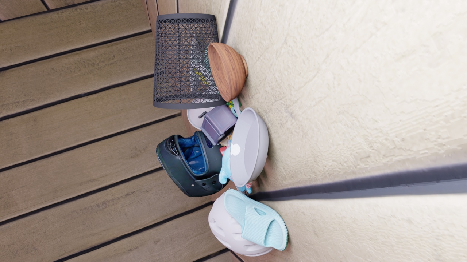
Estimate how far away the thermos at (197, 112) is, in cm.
120.8
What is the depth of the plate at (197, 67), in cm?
125.1
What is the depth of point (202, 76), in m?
1.123
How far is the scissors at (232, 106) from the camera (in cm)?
103.4
